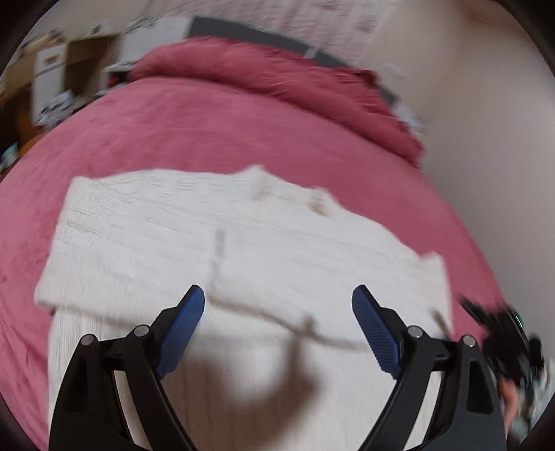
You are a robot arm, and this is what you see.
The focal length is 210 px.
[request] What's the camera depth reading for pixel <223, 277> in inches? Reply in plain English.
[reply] Seen from the camera, pixel <223, 277> lies at a depth of 6.9in.
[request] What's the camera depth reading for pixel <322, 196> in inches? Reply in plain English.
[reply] Seen from the camera, pixel <322, 196> lies at a depth of 11.7in.
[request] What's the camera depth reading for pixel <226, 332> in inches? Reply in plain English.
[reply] Seen from the camera, pixel <226, 332> lies at a depth of 5.7in.
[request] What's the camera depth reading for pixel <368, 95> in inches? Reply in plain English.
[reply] Seen from the camera, pixel <368, 95> lies at a depth of 45.3in.
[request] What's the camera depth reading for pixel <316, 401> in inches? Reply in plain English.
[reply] Seen from the camera, pixel <316, 401> lies at a depth of 5.2in.
